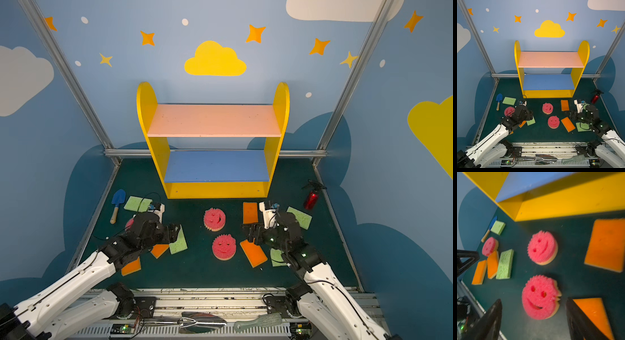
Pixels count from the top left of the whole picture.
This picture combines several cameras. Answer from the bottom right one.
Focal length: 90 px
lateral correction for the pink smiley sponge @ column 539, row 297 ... right
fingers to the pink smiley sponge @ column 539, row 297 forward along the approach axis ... 0.10 m
